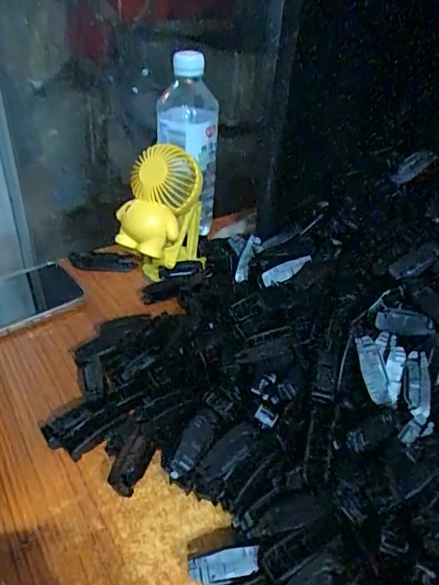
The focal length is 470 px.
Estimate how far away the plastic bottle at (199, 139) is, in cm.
55.1
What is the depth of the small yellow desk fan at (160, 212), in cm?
47.9
